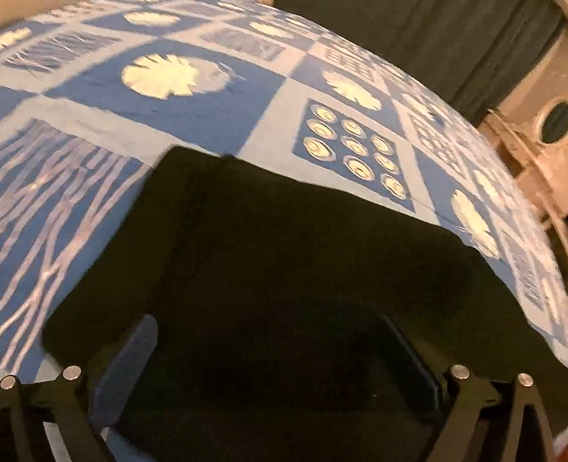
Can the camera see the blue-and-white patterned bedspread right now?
yes

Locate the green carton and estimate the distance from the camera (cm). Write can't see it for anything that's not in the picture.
can't see it

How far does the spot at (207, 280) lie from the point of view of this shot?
about 13 cm

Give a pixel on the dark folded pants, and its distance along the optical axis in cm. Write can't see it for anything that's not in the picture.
(286, 261), 14 cm

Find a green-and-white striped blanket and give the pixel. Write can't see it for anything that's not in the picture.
can't see it

